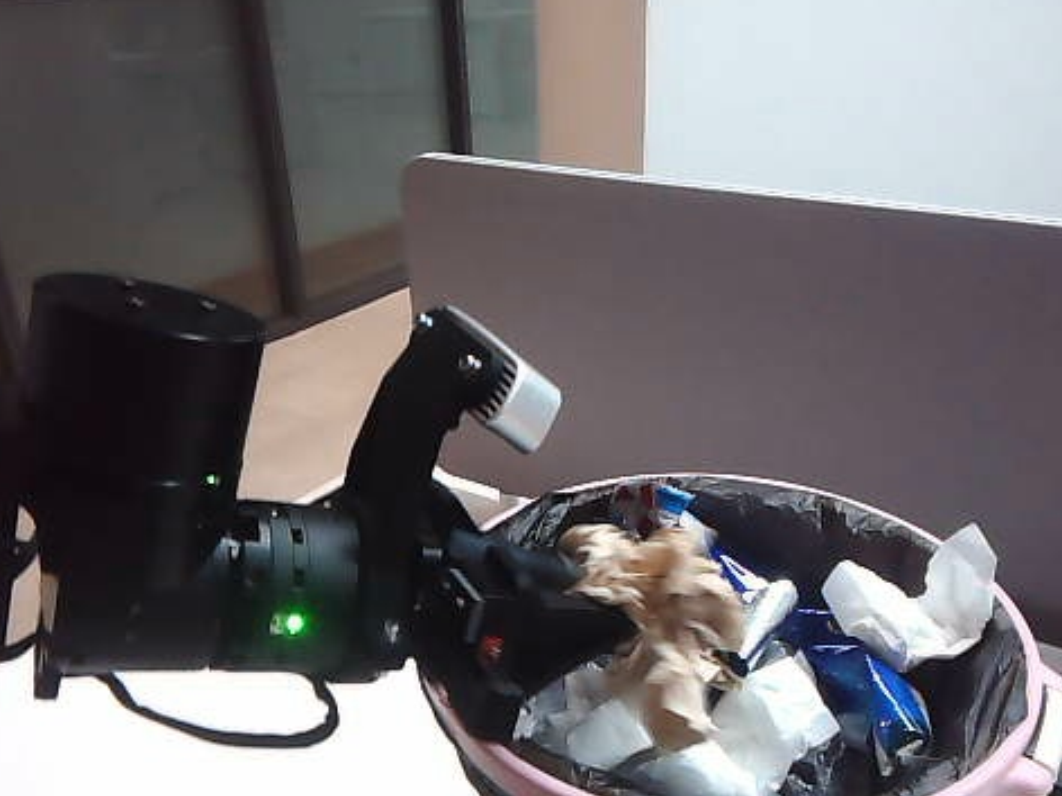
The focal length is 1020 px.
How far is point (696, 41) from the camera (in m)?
2.013
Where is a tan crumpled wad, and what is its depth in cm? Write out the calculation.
Location: (662, 614)
Edge pixels: (637, 535), (709, 741)
Span in the image = √((709 - 637)² + (741 - 535)²) = 218 px
Physical span ≈ 8.8 cm
Distance = focal length · physical span / span in the image = 1020 · 8.8 / 218 = 41.2 cm
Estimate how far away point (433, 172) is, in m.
0.903
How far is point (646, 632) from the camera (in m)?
0.415
